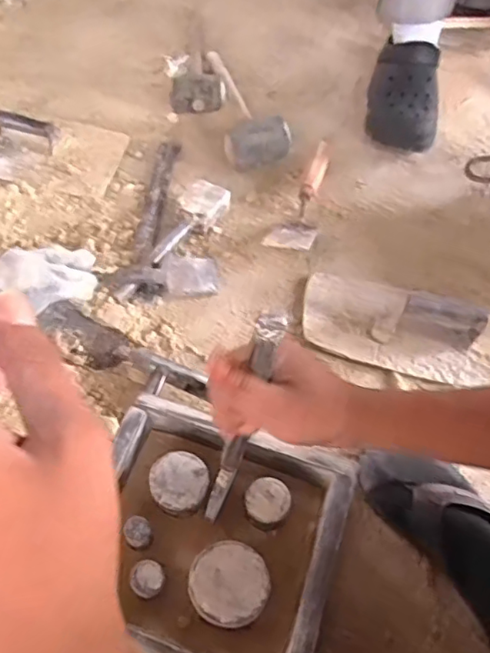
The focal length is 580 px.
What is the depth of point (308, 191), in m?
0.879
